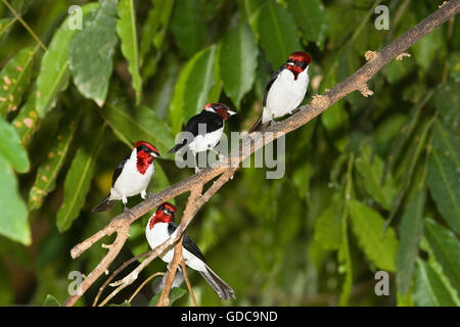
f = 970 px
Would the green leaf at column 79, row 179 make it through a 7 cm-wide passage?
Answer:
Yes.
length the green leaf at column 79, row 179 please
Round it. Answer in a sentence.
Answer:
My estimate is 15 cm.
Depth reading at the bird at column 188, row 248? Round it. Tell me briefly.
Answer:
Estimated at 106 cm.
